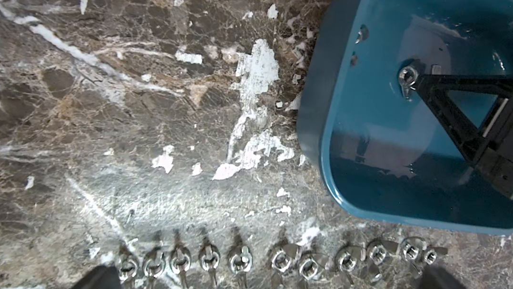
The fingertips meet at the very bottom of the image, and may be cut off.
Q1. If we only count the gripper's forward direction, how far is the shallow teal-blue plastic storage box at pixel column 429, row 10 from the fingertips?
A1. Looks like 211 mm.

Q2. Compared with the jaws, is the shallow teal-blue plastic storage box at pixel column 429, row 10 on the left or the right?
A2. The shallow teal-blue plastic storage box at pixel column 429, row 10? right.

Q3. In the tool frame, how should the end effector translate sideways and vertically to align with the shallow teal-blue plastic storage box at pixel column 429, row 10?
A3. To line the gripper up with the shallow teal-blue plastic storage box at pixel column 429, row 10 in its own frame, it should move 136 mm to the right and 31 mm up.

